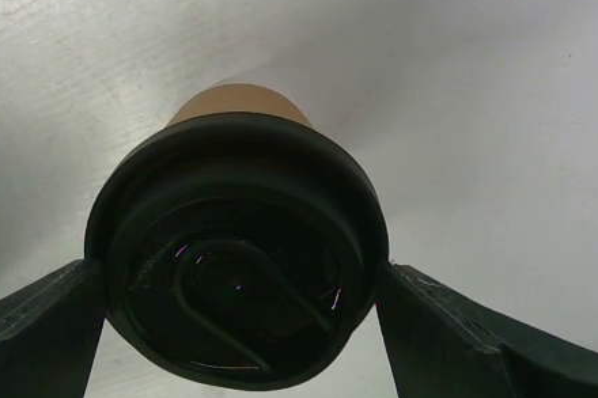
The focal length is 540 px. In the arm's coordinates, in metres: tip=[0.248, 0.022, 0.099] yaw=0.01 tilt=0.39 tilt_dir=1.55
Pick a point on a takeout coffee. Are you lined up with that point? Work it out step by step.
Takeout coffee: at (238, 260)
Spot straight below the gripper: (231, 242)
Offset right in the image ≈ 0.001 m
Offset up in the image ≈ 0.006 m, after correcting for the viewing angle (in raw pixels, the point is below the landing spot)
Image right, in the arm's axes = (cos(yaw), sin(yaw)) = (cos(0.01), sin(0.01)) = (1.000, 0.010)
Image up, in the arm's axes = (-sin(yaw), cos(yaw)) = (-0.010, 1.000)
Move = offset right × image right + offset up × image up = 0.001 × (1.000, 0.010) + 0.006 × (-0.010, 1.000) = (0.001, 0.006) m
Target = tip + move = (0.248, 0.022) + (0.001, 0.006) = (0.249, 0.028) m
Distance to move = √(0.001² + 0.006²) = 0.006 m
Lined up (within 0.02 m)? 0.006 < 0.02, so yes
